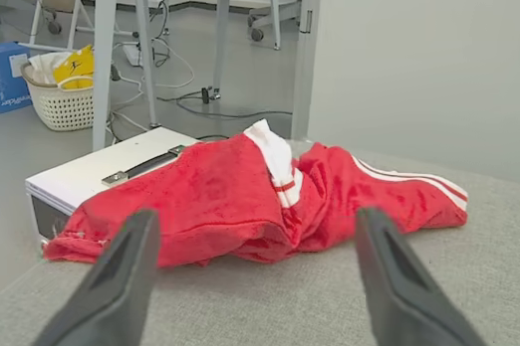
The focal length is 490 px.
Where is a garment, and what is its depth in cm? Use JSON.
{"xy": [253, 204], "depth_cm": 29.9}
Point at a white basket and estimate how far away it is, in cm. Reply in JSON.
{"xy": [63, 106], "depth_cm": 143.3}
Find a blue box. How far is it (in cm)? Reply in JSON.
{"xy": [1, 85], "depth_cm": 158.3}
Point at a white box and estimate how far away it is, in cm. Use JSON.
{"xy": [67, 184], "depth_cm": 85.4}
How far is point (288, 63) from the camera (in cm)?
227.9
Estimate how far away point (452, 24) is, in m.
0.654
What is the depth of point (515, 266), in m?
0.340
